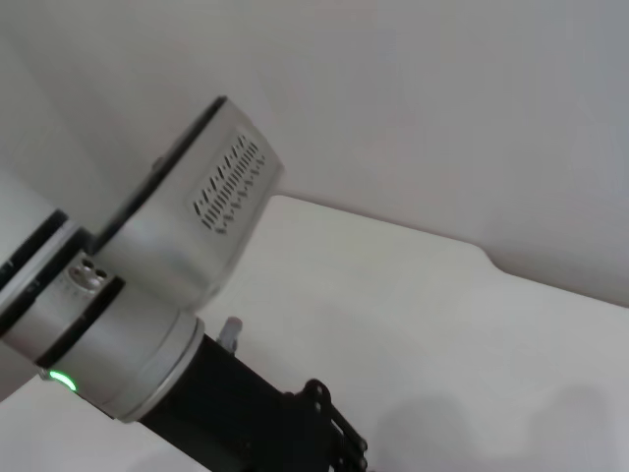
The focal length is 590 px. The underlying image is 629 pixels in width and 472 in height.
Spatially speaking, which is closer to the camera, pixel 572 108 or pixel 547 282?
pixel 572 108

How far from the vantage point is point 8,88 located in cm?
91.4

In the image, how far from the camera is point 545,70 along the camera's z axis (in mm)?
405

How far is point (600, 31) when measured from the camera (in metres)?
0.363

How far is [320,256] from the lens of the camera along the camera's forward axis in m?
0.703

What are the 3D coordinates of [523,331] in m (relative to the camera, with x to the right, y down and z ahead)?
(0.164, 0.077, 0.487)

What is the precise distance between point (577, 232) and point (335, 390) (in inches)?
9.46

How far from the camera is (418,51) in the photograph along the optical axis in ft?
1.539

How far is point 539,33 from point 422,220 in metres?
0.267

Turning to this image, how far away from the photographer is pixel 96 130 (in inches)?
39.93

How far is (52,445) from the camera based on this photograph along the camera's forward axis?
619 mm

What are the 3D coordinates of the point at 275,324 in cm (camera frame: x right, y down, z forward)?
(-4.8, 9.2, 63.2)

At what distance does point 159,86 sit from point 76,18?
0.508 ft

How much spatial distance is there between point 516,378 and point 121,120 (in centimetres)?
76.9

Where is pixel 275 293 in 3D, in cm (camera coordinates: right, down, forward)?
(-5.2, 6.4, 67.8)

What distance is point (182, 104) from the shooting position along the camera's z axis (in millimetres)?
808

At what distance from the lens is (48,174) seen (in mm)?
1001

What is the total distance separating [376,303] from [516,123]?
225 millimetres

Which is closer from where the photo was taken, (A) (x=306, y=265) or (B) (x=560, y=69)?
(B) (x=560, y=69)

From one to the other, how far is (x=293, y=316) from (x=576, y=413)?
302 mm

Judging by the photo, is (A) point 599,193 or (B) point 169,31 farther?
(B) point 169,31
